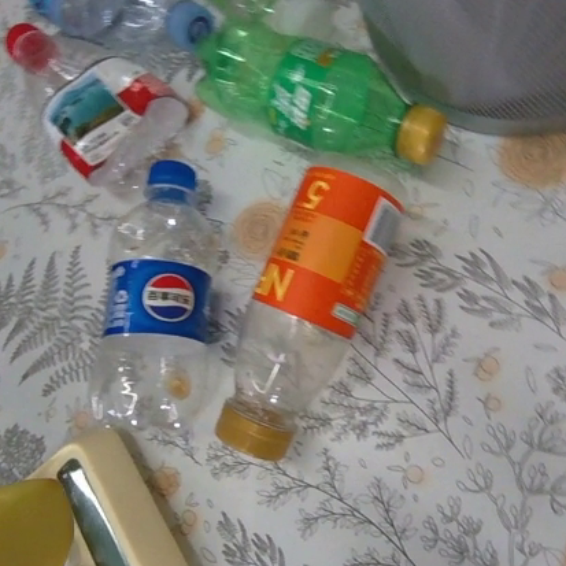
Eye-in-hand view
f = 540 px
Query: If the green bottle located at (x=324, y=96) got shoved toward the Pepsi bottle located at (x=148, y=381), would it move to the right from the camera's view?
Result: no
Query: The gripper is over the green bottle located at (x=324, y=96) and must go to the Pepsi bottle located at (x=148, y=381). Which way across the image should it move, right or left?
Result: left
